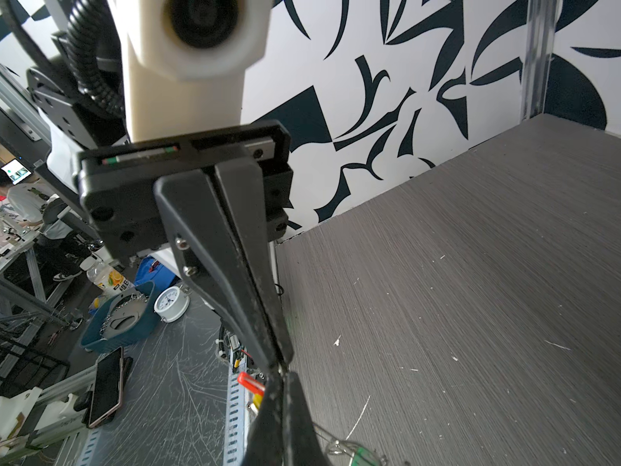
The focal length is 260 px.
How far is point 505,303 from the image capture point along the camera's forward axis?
422 mm

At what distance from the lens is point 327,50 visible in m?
0.563

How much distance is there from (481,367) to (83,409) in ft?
2.739

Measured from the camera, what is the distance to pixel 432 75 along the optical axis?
2.098 feet

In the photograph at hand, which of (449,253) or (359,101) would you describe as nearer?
(449,253)

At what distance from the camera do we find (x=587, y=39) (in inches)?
22.40

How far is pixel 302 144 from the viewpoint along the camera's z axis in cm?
66.5

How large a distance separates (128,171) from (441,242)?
54.9cm

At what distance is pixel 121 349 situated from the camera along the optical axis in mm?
648

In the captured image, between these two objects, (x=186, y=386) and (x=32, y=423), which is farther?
(x=32, y=423)

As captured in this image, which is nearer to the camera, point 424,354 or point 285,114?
point 424,354

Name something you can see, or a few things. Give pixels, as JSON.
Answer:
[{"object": "green key", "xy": [361, 453]}]

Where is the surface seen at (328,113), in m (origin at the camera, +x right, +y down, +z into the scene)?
(0.040, -0.268, 0.637)

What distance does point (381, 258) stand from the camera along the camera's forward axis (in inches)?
22.20

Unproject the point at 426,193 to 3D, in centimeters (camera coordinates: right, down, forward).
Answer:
(26.6, -8.5, 64.3)

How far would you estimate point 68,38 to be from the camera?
100 mm

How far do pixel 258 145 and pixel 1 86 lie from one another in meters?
0.717

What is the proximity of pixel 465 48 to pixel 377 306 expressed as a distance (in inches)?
22.55
